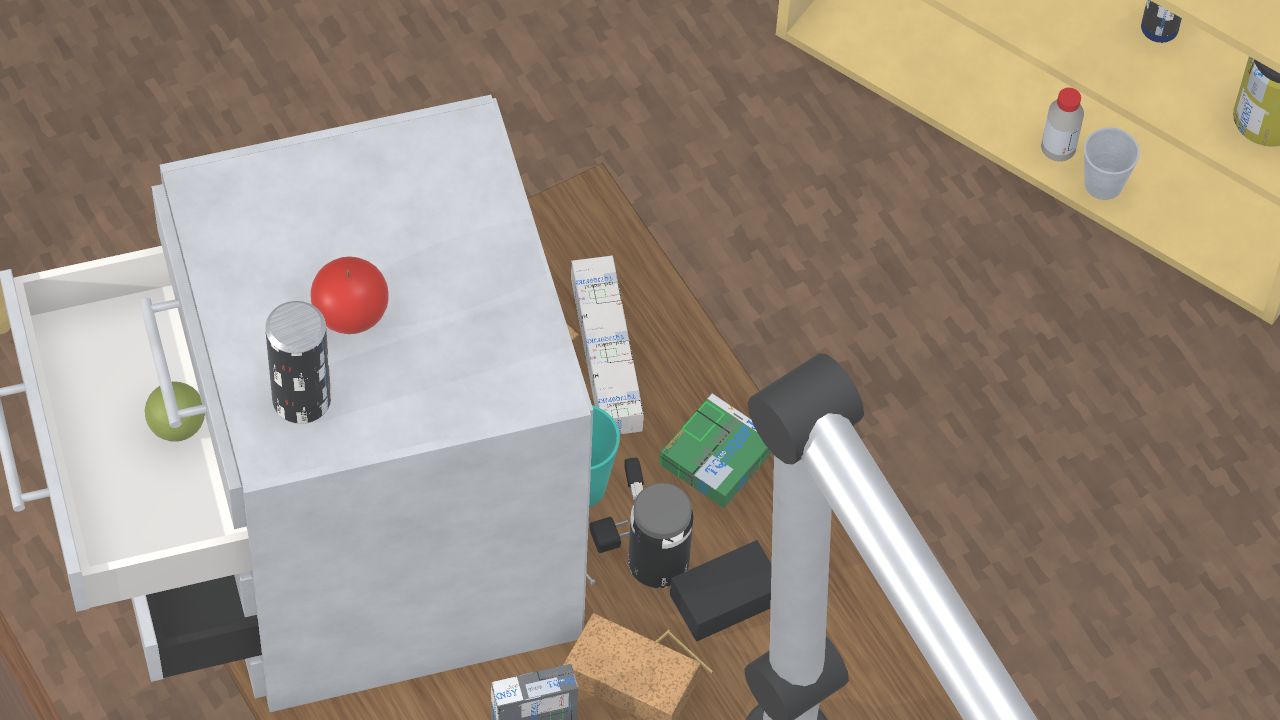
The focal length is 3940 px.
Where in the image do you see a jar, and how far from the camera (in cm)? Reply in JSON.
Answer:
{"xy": [660, 534], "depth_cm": 388.7}

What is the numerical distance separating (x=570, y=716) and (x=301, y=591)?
336mm

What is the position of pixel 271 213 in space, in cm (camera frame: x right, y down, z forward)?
(-34.3, -13.6, 366.2)

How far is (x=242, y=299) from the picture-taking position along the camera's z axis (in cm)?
361.3

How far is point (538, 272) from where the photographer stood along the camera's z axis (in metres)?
3.638

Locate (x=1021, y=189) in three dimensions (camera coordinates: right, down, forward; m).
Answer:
(0.502, -0.224, 5.186)

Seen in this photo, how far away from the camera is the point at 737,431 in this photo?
4.052m

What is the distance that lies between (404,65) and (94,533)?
1.678 metres

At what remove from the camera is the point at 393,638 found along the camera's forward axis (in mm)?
3840

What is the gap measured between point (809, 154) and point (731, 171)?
10.7 centimetres

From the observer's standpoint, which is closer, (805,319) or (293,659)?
(293,659)

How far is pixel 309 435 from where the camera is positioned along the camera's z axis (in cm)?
354.3

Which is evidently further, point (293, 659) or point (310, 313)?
point (293, 659)

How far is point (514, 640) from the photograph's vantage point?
3917 millimetres

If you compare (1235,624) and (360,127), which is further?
(1235,624)

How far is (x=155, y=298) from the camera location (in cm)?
381.6

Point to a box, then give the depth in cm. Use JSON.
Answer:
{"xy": [715, 451], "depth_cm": 403.9}

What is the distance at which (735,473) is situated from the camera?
4.027m

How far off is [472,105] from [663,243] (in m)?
1.413
